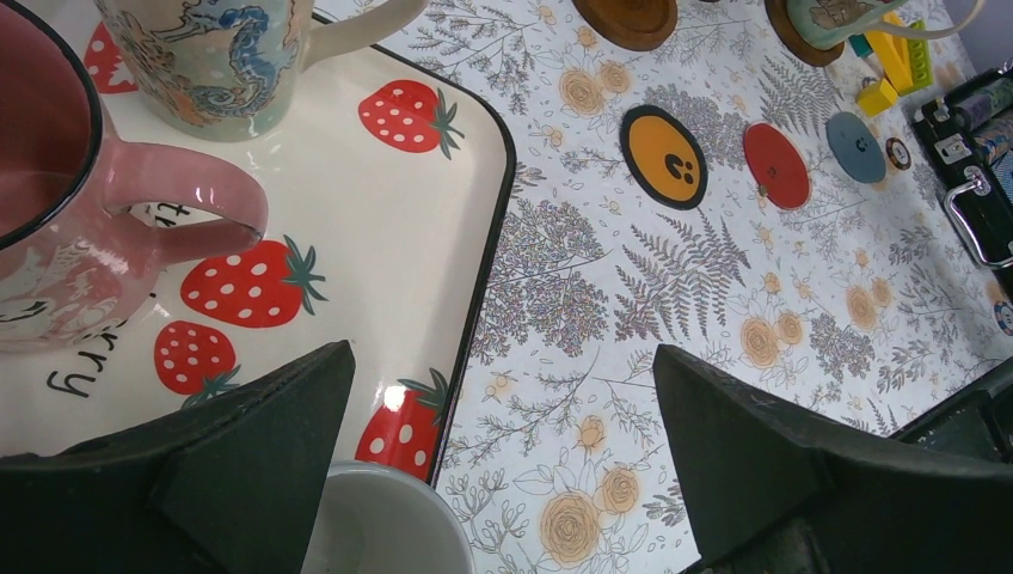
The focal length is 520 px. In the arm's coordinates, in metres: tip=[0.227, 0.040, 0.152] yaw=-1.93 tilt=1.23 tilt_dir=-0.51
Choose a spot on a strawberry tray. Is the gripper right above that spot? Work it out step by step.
Strawberry tray: at (388, 202)
Spot straight below the gripper: (399, 406)
Gap right in the image ≈ -0.015 m
Gap up in the image ≈ 0.115 m
Image right, in the arm's axes = (cos(yaw), sin(yaw)) = (cos(-1.93), sin(-1.93)) = (-0.352, -0.936)
Image up, in the arm's axes = (-sin(yaw), cos(yaw)) = (0.936, -0.352)
Move = gap right * image right + gap up * image up = -0.015 * (-0.352, -0.936) + 0.115 * (0.936, -0.352) = (0.113, -0.026) m
Goal = tip + move = (0.227, 0.040) + (0.113, -0.026) = (0.340, 0.014) m
Length of the move = sqrt(0.113^2 + (-0.026)^2) = 0.116 m
Lined up (within 0.02 m)? 0.116 >= 0.02, so no
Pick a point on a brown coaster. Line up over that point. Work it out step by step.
Brown coaster: at (638, 30)
Spot straight below the gripper: (399, 406)
Gap right in the image ≈ 0.173 m
Gap up in the image ≈ 0.315 m
Image right, in the arm's axes = (cos(yaw), sin(yaw)) = (cos(-1.93), sin(-1.93)) = (-0.352, -0.936)
Image up, in the arm's axes = (-sin(yaw), cos(yaw)) = (0.936, -0.352)
Move = gap right * image right + gap up * image up = 0.173 * (-0.352, -0.936) + 0.315 * (0.936, -0.352) = (0.234, -0.273) m
Goal = tip + move = (0.227, 0.040) + (0.234, -0.273) = (0.461, -0.233) m
Length of the move = sqrt(0.234^2 + (-0.273)^2) = 0.360 m
Lined up to begin with (within 0.02 m)? 0.360 >= 0.02, so no
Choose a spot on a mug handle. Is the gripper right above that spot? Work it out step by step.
Mug handle: at (170, 173)
Spot straight below the gripper: (399, 406)
Gap right in the image ≈ -0.098 m
Gap up in the image ≈ 0.052 m
Image right, in the arm's axes = (cos(yaw), sin(yaw)) = (cos(-1.93), sin(-1.93)) = (-0.352, -0.936)
Image up, in the arm's axes = (-sin(yaw), cos(yaw)) = (0.936, -0.352)
Move = gap right * image right + gap up * image up = -0.098 * (-0.352, -0.936) + 0.052 * (0.936, -0.352) = (0.083, 0.073) m
Goal = tip + move = (0.227, 0.040) + (0.083, 0.073) = (0.310, 0.113) m
Length of the move = sqrt(0.083^2 + 0.073^2) = 0.111 m
Lined up (within 0.02 m)? 0.111 >= 0.02, so no
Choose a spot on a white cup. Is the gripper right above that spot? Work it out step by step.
White cup: at (388, 531)
Spot straight below the gripper: (399, 406)
Gap right in the image ≈ -0.010 m
Gap up in the image ≈ -0.055 m
Image right, in the arm's axes = (cos(yaw), sin(yaw)) = (cos(-1.93), sin(-1.93)) = (-0.352, -0.936)
Image up, in the arm's axes = (-sin(yaw), cos(yaw)) = (0.936, -0.352)
Move = gap right * image right + gap up * image up = -0.010 * (-0.352, -0.936) + (-0.055) * (0.936, -0.352) = (-0.048, 0.029) m
Goal = tip + move = (0.227, 0.040) + (-0.048, 0.029) = (0.179, 0.069) m
Length of the move = sqrt((-0.048)^2 + 0.029^2) = 0.056 m
Lined up (within 0.02 m)? 0.056 >= 0.02, so no
